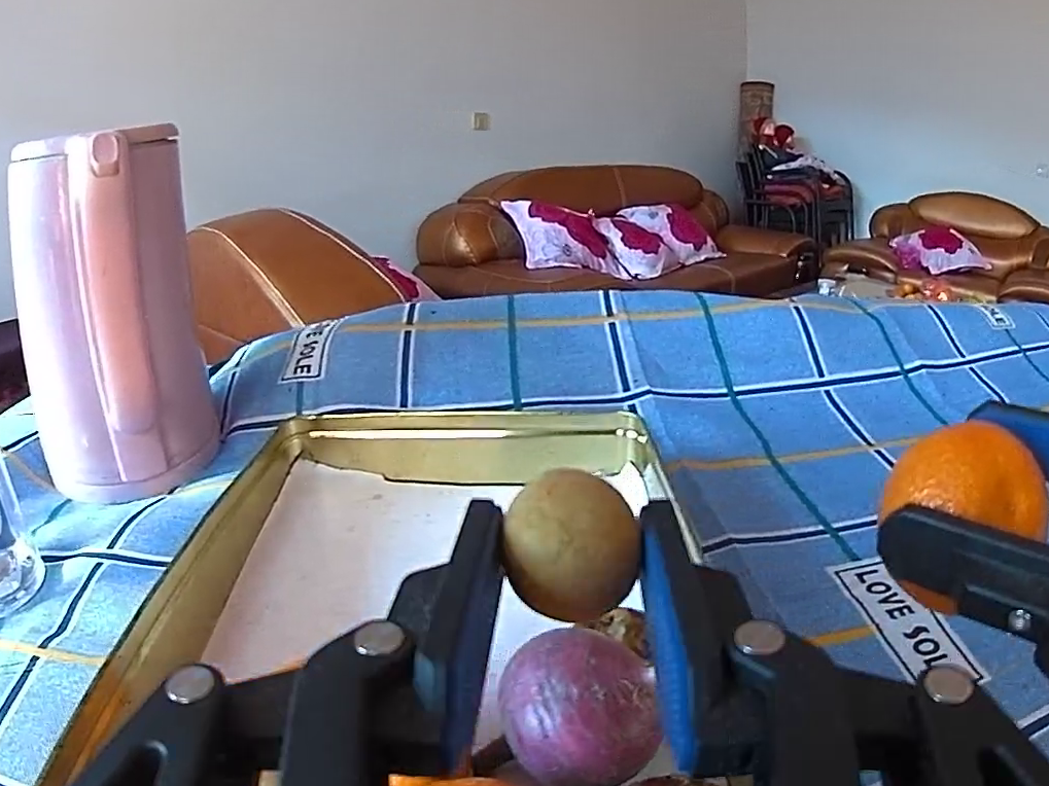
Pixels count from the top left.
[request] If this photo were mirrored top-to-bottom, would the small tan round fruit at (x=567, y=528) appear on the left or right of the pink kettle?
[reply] right
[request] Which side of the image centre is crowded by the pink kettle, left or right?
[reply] left
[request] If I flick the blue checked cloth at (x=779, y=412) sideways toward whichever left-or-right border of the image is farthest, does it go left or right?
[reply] left
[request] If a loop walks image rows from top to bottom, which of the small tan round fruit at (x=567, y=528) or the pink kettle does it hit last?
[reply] the small tan round fruit
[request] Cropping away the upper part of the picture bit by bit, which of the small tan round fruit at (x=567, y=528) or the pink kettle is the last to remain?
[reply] the small tan round fruit
